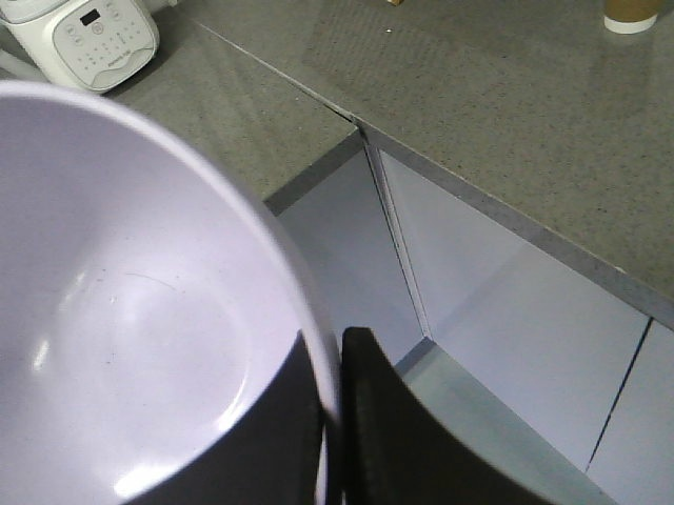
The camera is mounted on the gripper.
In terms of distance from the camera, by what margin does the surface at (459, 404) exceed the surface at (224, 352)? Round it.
111 cm
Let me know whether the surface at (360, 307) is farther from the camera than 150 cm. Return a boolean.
false
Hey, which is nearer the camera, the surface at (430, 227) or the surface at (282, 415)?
the surface at (282, 415)
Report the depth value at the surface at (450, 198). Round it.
64 cm
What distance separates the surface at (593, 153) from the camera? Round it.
55 cm
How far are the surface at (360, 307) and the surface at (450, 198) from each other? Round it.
39 cm
